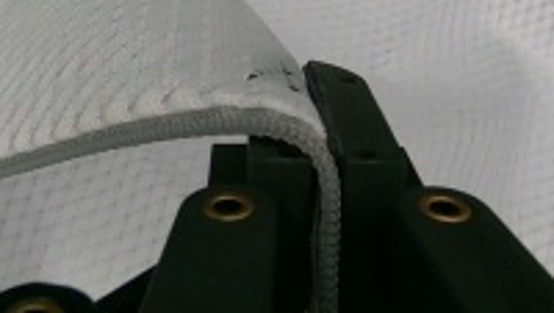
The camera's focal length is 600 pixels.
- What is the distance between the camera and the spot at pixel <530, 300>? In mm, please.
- 61mm
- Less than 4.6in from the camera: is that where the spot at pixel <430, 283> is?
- yes
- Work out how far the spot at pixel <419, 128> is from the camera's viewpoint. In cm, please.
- 25.0cm
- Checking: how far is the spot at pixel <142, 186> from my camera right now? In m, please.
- 0.220m
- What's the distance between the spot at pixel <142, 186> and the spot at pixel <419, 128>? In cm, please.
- 11.4cm
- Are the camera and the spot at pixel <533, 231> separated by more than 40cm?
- no
